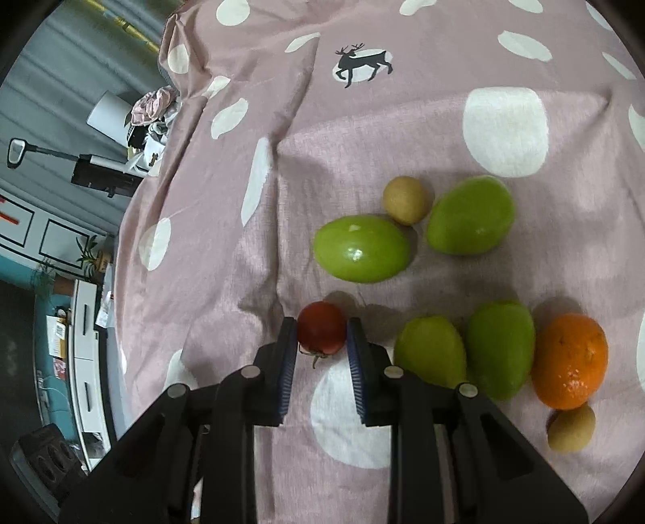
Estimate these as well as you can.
Say how much deeper point x=189, y=381 sits than the tomato seen at x=323, y=329. In millimeters, please. Say it as you would aloud. Forty-nine millimetres
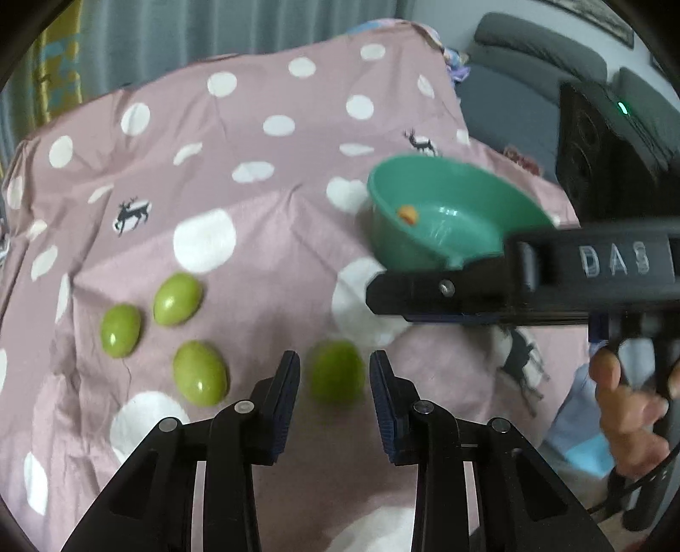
Say how much deeper the spotted cloth seen at x=255, y=238 sits than point x=151, y=345. In millimeters, please. Say it as you would aloud. Seventy-six millimetres
